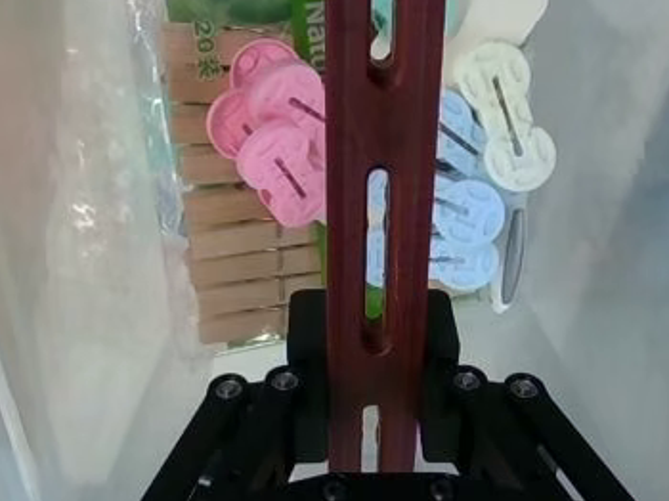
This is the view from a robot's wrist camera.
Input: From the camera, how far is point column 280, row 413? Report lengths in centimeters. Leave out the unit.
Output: 14.8
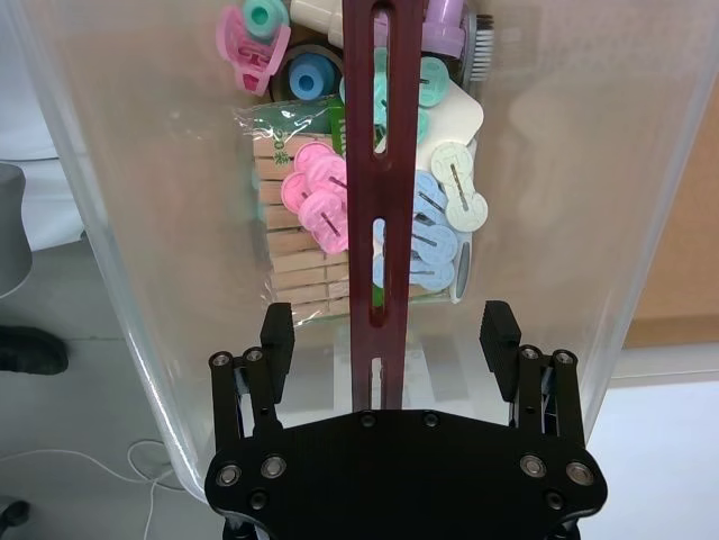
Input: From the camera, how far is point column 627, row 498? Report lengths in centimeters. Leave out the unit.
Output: 42.3
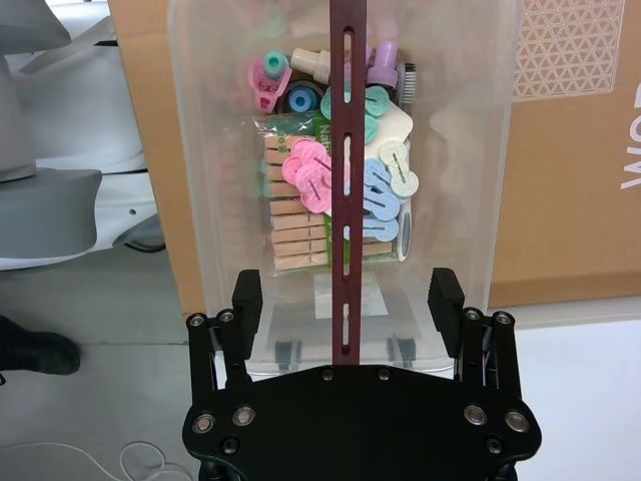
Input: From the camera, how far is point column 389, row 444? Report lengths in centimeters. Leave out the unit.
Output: 10.1
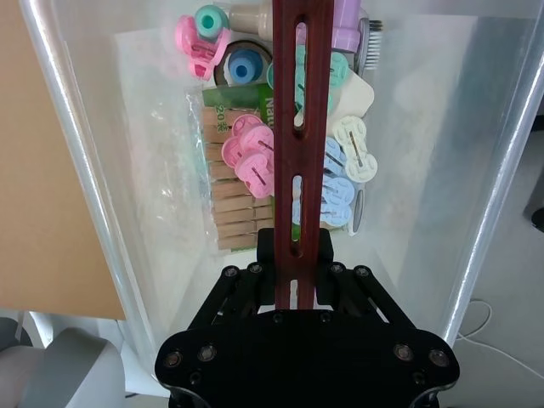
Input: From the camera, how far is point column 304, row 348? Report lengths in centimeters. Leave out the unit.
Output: 11.1
